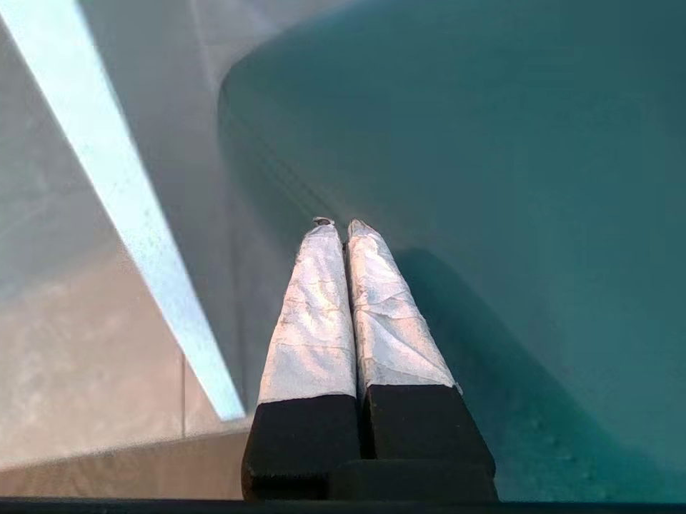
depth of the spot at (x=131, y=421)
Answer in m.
The spot at (x=131, y=421) sits about 0.711 metres away.
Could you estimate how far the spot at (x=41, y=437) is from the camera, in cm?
68.7 centimetres, roughly.
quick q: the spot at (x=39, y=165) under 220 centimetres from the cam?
Yes.
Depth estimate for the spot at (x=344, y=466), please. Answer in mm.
Depth: 64 millimetres.
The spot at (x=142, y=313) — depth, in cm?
It's 83.9 centimetres away.
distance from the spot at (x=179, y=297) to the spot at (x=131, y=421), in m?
Straight line: 0.373 metres.
